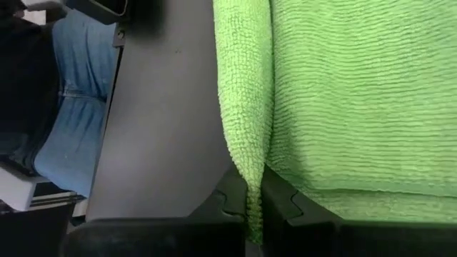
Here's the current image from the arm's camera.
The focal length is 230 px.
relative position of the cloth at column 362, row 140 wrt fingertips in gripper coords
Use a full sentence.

In the tool frame, the cloth at column 362, row 140 is offset from the fingertips by 4.8 cm to the right, 1.6 cm up and 0.3 cm back.

